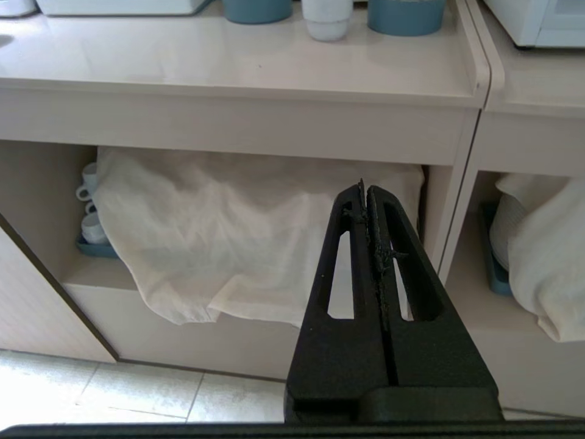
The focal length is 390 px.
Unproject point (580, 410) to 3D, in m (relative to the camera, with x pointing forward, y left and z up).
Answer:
(0.887, -0.698, -0.463)

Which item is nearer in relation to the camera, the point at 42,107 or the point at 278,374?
the point at 42,107

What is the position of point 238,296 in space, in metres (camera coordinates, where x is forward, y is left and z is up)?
(0.848, 0.111, -0.161)

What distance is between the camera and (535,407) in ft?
3.063

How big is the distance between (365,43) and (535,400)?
919 millimetres

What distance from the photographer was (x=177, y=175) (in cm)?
86.5

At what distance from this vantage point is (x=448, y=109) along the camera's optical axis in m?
0.450

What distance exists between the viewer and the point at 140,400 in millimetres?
1127

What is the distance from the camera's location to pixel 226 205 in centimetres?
79.6

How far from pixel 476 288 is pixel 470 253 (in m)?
0.094

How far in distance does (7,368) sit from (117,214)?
28.92 inches

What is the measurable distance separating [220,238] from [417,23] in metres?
0.535

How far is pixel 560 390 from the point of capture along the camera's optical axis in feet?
2.796

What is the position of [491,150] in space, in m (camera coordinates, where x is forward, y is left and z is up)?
(0.475, -0.251, 0.087)

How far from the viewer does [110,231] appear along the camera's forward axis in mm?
890

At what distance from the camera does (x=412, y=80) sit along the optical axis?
468mm

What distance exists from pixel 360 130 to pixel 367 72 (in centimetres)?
7.3

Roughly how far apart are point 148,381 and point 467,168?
1.053 meters

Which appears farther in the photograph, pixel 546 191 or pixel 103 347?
pixel 103 347

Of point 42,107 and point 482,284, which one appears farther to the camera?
point 482,284

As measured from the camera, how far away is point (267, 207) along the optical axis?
776 mm

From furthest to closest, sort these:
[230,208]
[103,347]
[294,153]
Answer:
[103,347]
[230,208]
[294,153]

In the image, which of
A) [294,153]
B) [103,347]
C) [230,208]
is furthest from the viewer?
[103,347]
